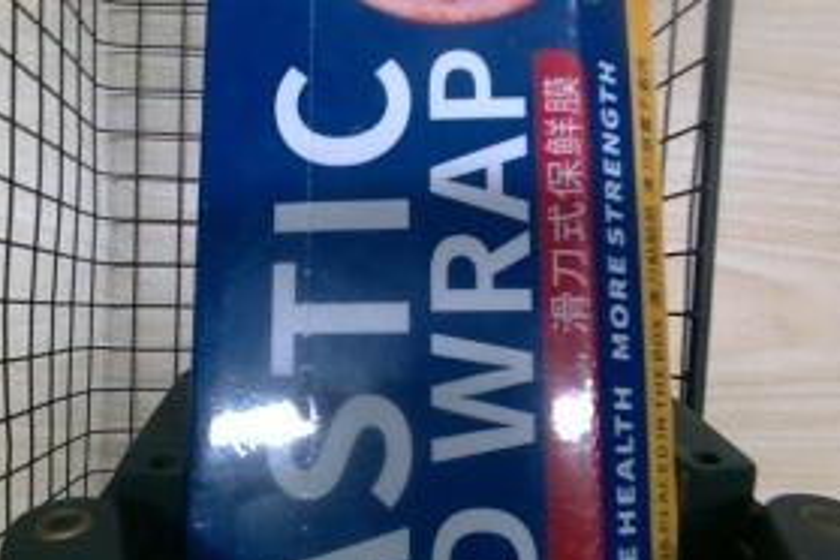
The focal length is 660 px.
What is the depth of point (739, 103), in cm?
20.9
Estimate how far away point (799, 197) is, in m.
0.21
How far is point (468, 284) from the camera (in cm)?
6.9
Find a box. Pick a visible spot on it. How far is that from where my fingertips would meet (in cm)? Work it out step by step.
Where the fingertips would meet: pixel (399, 405), depth ≈ 11.4 cm
Box: pixel (435, 486), depth ≈ 6.7 cm
Forward = object depth - fingertip depth = 6.7 - 11.4 = -4.7 cm
Right of the fingertips ≈ 0.0 cm
Down from the fingertips ≈ 0.5 cm
Distance = √(forward² + right² + down²) = √((-4.7)² + 0.0² + 0.5²) = 4.7 cm
